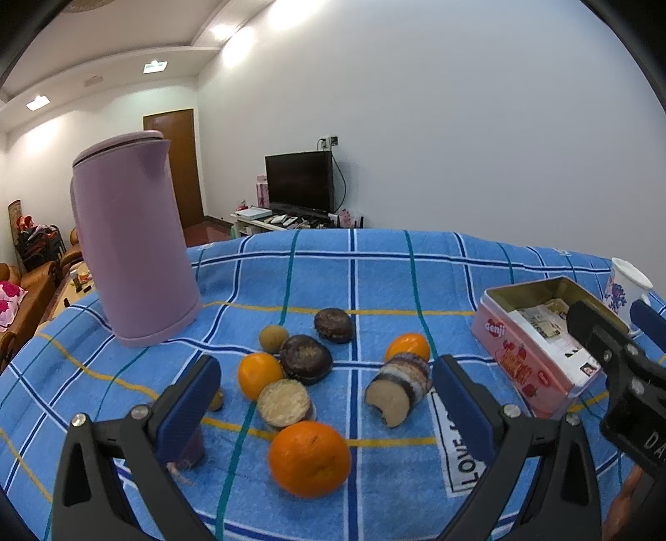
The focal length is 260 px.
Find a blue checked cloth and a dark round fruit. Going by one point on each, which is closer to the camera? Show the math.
Blue checked cloth: at (415, 472), depth: about 12.4 cm
Dark round fruit: at (334, 326), depth: about 23.9 cm
Comparison: 12.4 < 23.9
Closer to the camera: blue checked cloth
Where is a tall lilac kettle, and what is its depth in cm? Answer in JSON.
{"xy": [123, 199], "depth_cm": 17.9}
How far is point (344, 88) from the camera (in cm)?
137.7
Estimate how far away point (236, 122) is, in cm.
244.6
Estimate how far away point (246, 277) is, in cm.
33.3
